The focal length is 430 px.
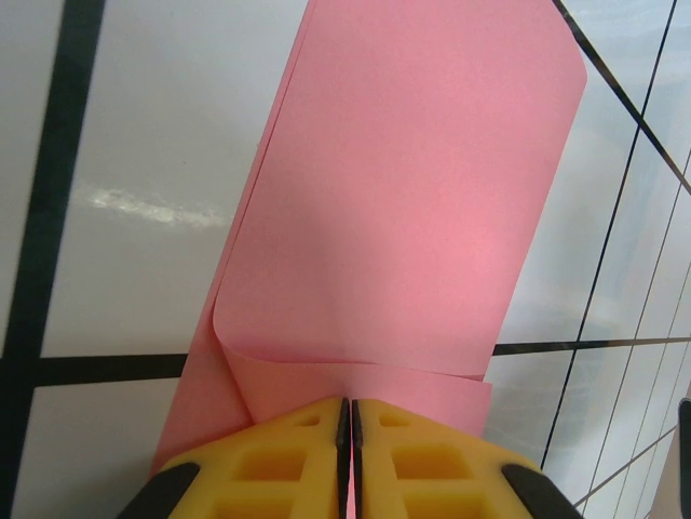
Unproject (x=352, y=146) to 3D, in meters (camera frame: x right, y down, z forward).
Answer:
(0.002, -0.022, 0.080)

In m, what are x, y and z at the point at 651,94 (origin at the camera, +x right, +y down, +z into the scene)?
(0.133, -0.072, 0.183)

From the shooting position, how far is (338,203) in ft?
0.265

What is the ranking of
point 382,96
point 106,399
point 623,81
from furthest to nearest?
point 623,81 → point 382,96 → point 106,399

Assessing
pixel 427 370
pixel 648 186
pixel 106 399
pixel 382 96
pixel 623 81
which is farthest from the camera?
pixel 648 186

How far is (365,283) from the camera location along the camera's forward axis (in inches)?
3.56

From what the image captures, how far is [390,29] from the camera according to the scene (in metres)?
0.080

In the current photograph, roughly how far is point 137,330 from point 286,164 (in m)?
0.035

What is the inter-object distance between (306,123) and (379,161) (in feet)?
0.062

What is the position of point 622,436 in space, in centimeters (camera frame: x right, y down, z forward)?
(19.4, 12.1, 29.4)

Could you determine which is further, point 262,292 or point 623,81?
point 623,81

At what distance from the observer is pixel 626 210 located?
0.194 meters

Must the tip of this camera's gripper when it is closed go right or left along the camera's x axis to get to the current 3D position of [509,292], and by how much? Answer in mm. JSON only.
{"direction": "right", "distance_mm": 51}

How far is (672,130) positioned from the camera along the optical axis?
0.214 meters

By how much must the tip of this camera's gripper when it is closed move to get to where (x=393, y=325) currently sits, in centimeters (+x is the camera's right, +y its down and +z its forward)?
(1.0, -1.9, 0.6)

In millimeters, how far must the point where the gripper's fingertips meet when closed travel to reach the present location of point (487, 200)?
66

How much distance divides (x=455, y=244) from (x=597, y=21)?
93mm

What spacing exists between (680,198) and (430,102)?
0.819 feet

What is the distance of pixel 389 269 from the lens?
94 mm

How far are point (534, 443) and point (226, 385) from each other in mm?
160

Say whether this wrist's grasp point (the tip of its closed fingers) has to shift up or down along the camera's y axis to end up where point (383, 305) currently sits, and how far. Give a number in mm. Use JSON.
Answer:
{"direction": "up", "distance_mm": 24}

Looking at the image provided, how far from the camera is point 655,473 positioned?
0.430 meters

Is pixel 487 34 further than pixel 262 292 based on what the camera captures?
Yes

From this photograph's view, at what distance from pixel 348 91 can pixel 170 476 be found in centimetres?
6.8

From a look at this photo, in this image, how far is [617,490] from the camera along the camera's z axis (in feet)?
1.048

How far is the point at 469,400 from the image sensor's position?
13.2cm

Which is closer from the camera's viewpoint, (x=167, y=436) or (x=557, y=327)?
(x=167, y=436)
